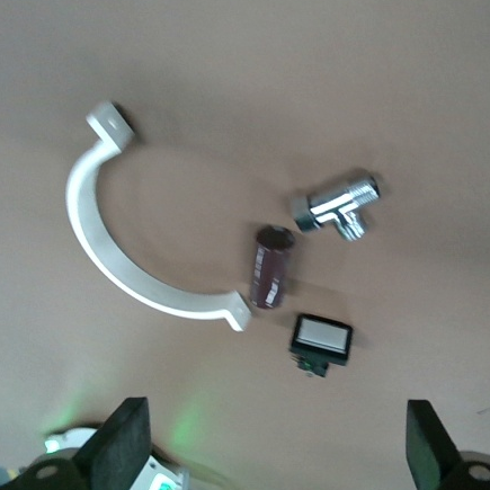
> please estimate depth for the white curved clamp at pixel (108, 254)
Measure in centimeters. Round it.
36 centimeters
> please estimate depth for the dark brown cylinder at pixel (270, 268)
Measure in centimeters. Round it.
32 centimeters
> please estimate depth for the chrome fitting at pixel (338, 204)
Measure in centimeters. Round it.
29 centimeters
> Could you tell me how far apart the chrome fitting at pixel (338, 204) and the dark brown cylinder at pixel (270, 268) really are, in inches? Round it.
3 inches
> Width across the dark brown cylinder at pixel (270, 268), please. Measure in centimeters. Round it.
2 centimeters
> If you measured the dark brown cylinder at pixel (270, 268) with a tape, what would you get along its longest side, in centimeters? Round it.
7 centimeters
